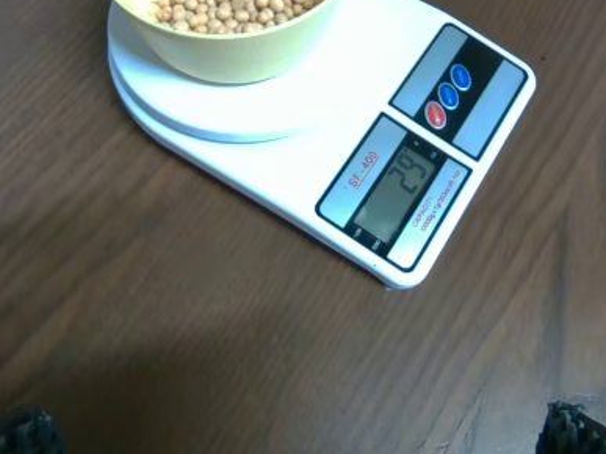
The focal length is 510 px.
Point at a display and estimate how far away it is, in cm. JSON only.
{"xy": [403, 183], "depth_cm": 25.1}
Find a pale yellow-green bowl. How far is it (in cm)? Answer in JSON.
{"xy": [243, 57], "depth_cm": 21.5}
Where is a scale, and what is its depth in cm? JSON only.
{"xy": [357, 141], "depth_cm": 25.5}
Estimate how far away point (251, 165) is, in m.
0.25
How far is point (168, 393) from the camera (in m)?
0.23
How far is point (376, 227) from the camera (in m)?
0.24
